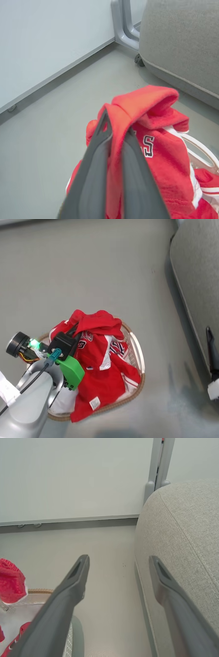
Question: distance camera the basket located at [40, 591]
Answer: around 38.4 cm

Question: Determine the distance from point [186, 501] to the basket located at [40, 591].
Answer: around 39.8 cm

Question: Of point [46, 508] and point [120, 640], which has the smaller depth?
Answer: point [120, 640]

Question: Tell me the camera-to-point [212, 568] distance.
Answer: around 19.5 cm

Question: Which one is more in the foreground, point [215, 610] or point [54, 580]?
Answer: point [215, 610]

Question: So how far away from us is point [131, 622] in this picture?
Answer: around 45.9 cm

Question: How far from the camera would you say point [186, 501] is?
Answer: around 29.3 cm

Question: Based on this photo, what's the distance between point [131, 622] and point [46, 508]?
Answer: around 58.2 cm

